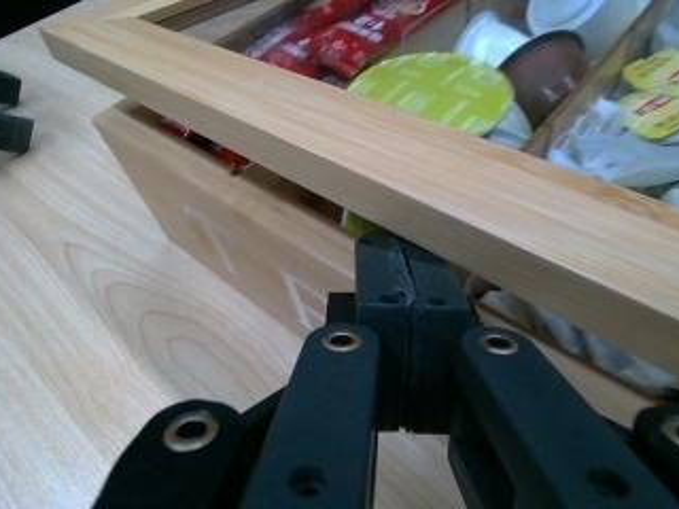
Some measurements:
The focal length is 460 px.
Q1. Estimate depth: pixel (54, 463). No need to be exact. Tell me briefly.
A1. 0.18 meters or so.

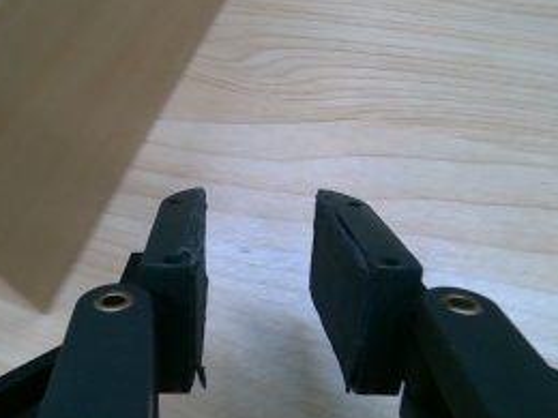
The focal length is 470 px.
Q2. Estimate depth: pixel (380, 174). No need to be exact. Tell me briefly.
A2. 0.15 meters or so.

